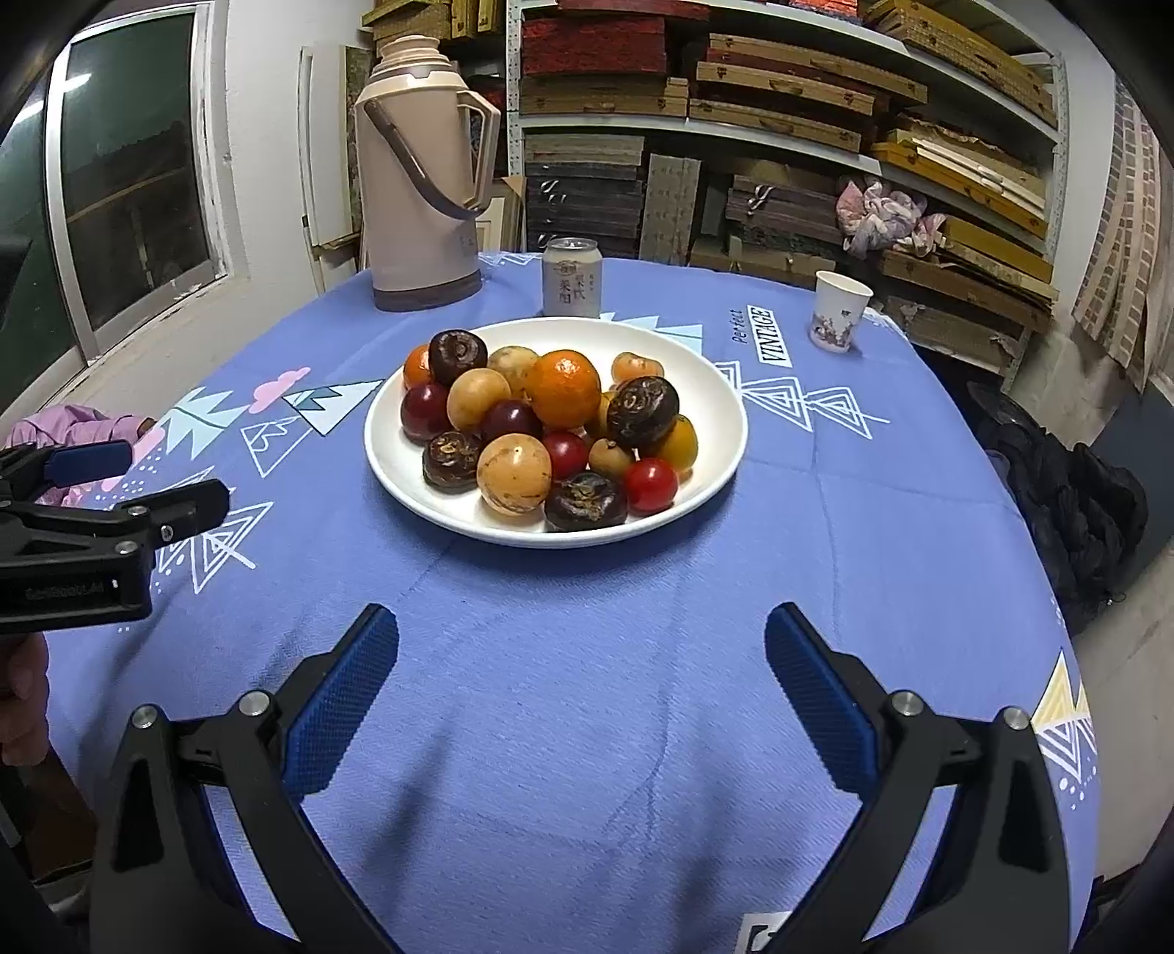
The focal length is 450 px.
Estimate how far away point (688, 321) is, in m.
0.487
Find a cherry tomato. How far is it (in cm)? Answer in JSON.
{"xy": [650, 485], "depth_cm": 23.8}
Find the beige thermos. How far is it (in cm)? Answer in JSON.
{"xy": [423, 177], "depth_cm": 40.3}
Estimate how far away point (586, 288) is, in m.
0.443
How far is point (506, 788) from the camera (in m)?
0.150
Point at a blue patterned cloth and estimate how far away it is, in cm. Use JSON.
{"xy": [844, 529], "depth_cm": 25.4}
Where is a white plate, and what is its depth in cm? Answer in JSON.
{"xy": [705, 397], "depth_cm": 32.3}
